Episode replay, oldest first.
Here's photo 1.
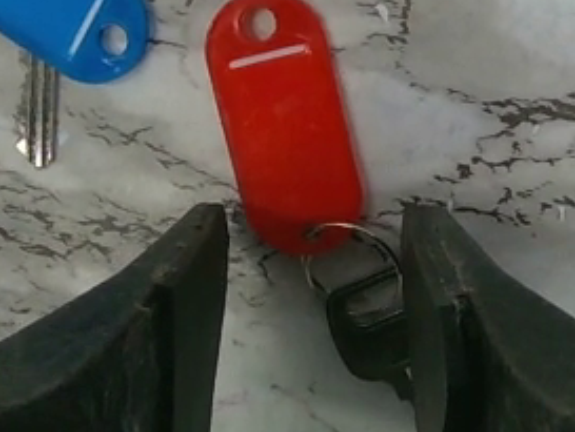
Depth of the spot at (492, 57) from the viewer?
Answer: 14.1 cm
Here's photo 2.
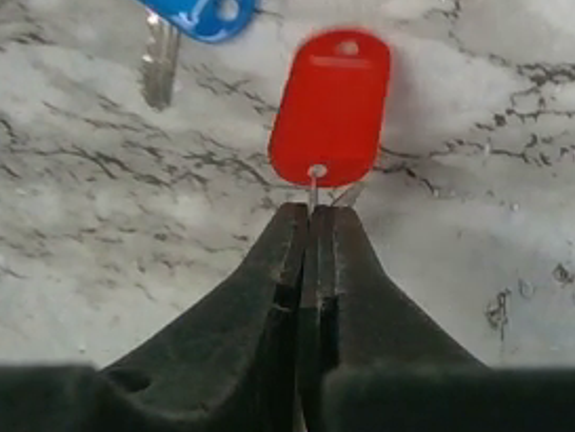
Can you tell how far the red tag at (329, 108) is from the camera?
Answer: 16.8 cm
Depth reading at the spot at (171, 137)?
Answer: 20.8 cm
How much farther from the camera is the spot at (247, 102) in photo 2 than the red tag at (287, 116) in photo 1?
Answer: 5.2 cm
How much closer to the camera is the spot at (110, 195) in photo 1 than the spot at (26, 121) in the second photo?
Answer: 5.2 cm
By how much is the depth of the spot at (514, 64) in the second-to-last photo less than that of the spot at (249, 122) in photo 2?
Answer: 6.1 cm
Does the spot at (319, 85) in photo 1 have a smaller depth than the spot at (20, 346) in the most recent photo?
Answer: yep
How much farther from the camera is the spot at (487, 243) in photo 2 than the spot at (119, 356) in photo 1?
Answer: 10.4 cm
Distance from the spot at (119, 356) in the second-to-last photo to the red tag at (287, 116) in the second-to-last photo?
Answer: 7.3 cm
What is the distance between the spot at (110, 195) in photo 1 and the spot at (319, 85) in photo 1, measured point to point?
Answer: 4.9 cm
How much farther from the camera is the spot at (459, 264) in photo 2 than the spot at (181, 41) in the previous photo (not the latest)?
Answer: 3.5 cm
